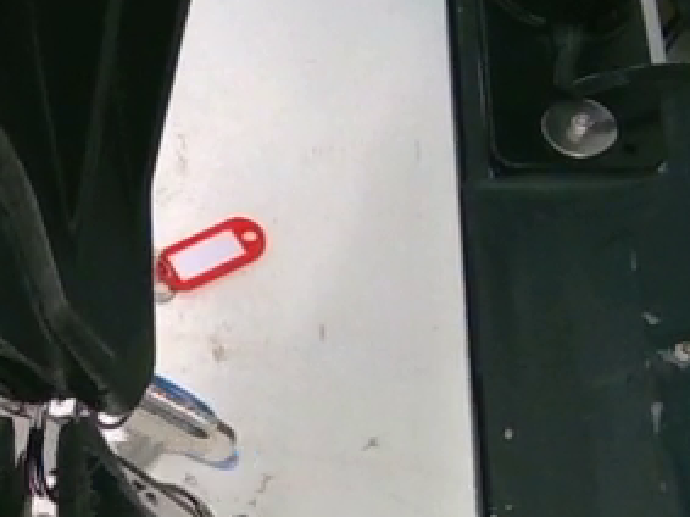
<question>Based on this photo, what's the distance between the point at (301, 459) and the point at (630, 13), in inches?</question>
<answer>The distance is about 10.0 inches.</answer>
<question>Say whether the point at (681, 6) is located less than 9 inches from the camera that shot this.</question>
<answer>no</answer>
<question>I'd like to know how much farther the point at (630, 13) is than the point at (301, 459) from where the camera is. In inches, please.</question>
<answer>My estimate is 4.1 inches.</answer>
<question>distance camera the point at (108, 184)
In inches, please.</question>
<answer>It's roughly 4.4 inches from the lens.</answer>
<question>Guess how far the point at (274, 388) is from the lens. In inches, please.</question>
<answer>Looks like 16.8 inches.</answer>
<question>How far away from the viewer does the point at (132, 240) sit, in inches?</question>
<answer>Roughly 4.9 inches from the viewpoint.</answer>
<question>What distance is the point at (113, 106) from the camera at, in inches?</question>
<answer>4.3 inches or so.</answer>
